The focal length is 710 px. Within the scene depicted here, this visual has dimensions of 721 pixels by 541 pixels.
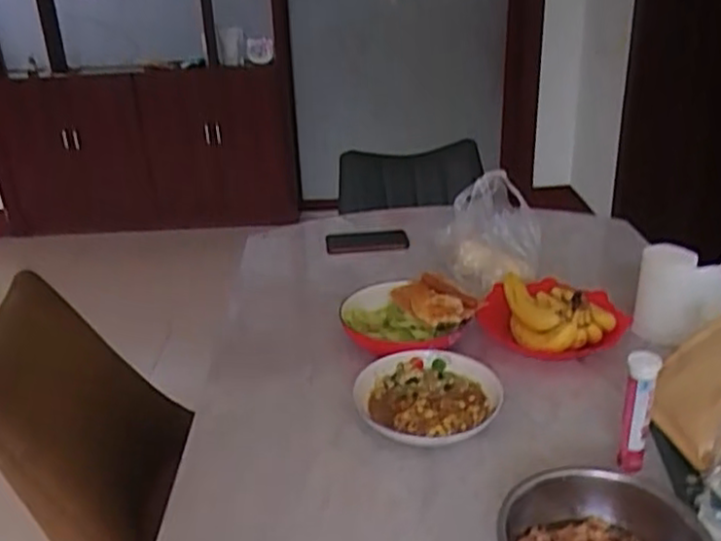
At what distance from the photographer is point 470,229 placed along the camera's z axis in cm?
121.6

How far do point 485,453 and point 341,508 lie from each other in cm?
19.4

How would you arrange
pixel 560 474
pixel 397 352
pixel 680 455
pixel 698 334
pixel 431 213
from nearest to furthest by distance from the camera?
pixel 560 474 < pixel 680 455 < pixel 698 334 < pixel 397 352 < pixel 431 213

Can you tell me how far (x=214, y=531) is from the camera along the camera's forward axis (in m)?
0.793

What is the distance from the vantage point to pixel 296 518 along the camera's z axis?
797mm

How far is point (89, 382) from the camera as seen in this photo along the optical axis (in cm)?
101.8

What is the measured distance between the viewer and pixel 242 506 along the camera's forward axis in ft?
2.726

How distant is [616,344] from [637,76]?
2.005 m

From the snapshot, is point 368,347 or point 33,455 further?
point 368,347

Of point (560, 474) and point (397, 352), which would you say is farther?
point (397, 352)

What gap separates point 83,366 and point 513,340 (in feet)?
2.097

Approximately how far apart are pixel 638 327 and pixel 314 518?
568 millimetres

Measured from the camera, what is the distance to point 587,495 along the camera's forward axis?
722 millimetres

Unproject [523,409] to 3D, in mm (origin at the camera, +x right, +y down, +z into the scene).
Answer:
(214, 182, 927)

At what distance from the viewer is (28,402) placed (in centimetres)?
91.4

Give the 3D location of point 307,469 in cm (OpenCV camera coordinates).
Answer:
(-6.5, 24.7, 87.8)

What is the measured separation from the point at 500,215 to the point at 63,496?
784 mm

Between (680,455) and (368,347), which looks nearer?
(680,455)

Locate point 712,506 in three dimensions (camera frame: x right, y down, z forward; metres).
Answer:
(0.372, 0.249, 0.746)

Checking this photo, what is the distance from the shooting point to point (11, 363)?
0.949 m

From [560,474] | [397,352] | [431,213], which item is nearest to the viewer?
[560,474]

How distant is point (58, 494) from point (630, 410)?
0.690 meters

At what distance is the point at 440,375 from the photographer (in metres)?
0.971
